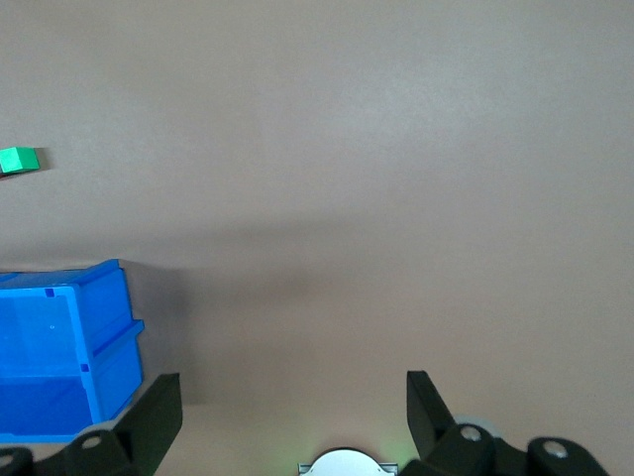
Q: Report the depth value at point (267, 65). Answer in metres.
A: That's 0.579m.
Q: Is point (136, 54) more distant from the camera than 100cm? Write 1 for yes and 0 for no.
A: 0
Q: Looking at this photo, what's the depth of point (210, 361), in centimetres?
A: About 70.0cm.
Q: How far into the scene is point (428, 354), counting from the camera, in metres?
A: It's 0.657m away.
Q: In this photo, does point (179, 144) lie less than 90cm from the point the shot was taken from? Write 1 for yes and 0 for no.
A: 1
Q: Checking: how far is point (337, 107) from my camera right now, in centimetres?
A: Depth: 58.3cm.
